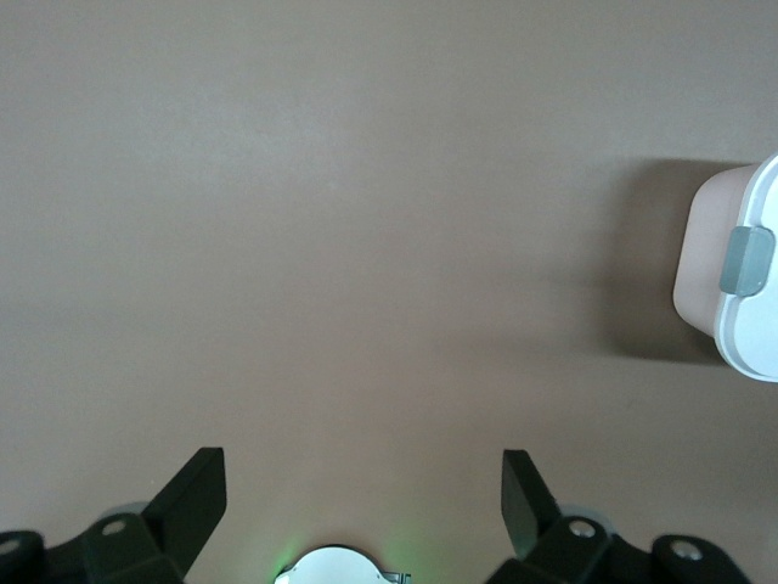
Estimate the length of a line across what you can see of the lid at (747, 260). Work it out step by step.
True size ≈ 18.7 cm
Edge pixels: (747, 186), (747, 375)
Size in the image = 375 - 186 = 189 px
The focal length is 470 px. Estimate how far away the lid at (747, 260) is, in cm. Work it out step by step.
Distance from the camera = focal length · true size / size in the image = 470 · 18.7 / 189 = 46.5 cm
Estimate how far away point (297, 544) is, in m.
0.702
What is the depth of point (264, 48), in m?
0.565
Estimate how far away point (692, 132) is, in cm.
57.0
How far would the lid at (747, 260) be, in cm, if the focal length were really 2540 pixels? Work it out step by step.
Distance from the camera = focal length · true size / size in the image = 2540 · 18.7 / 189 = 251.3 cm
